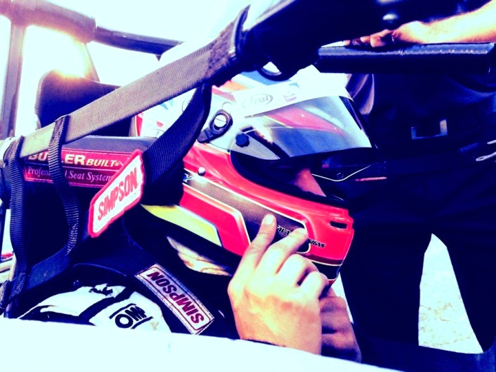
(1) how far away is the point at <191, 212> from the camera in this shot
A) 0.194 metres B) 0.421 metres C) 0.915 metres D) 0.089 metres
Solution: C) 0.915 metres
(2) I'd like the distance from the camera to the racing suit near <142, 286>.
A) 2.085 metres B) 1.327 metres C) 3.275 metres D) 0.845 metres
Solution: D) 0.845 metres
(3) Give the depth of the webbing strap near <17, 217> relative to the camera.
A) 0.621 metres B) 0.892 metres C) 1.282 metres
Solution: B) 0.892 metres
